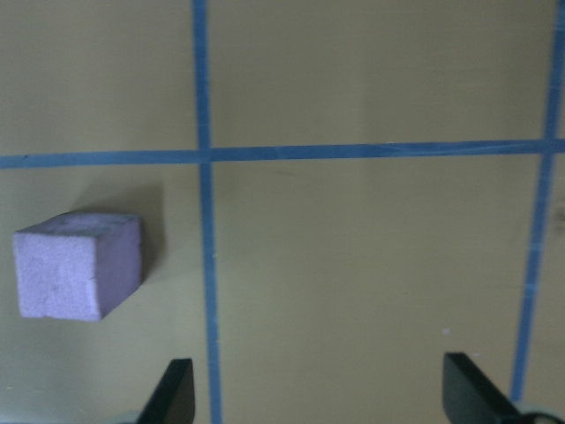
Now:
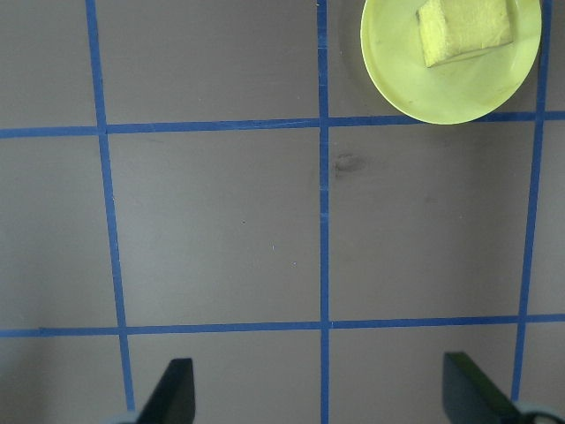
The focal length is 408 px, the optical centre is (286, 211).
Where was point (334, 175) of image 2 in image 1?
[554, 227]
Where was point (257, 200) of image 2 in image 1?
[430, 262]
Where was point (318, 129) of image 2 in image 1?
[537, 156]
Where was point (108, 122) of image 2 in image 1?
[214, 144]
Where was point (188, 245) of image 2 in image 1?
[321, 323]
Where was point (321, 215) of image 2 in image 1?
[525, 286]
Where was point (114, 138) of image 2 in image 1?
[222, 167]
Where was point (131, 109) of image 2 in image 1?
[248, 124]
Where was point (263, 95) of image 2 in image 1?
[454, 105]
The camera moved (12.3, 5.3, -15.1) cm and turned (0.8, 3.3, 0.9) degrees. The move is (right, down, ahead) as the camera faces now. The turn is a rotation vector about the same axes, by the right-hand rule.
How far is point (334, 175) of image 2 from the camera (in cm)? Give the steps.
Match in image 1: (554, 227)
Lens distortion: small
With the camera's turn undone = (554, 227) rotated by (-0.8, -3.3, -0.9) degrees = (522, 228)
Disparity in x = 522 - 334 = 188 px
Pixels from centre = 522 - 286 = 236 px
Depth = (focal length * move right - pixels from centre * move ahead) / disparity = (408 * 12.3 - 236 * (-15.1)) / 188 = (5018.4 - (-3563.6)) / 188 = 8582 / 188 = 45.6 cm
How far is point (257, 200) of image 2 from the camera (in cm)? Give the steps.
Match in image 1: (430, 262)
Lens distortion: small
With the camera's turn undone = (430, 262) rotated by (-0.8, -3.3, -0.9) degrees = (405, 265)
Disparity in x = 405 - 257 = 148 px
Pixels from centre = 405 - 286 = 119 px
Depth = (focal length * move right - pixels from centre * move ahead) / disparity = (408 * 12.3 - 119 * (-15.1)) / 148 = (5018.4 - (-1796.9)) / 148 = 6815.3 / 148 = 46.0 cm
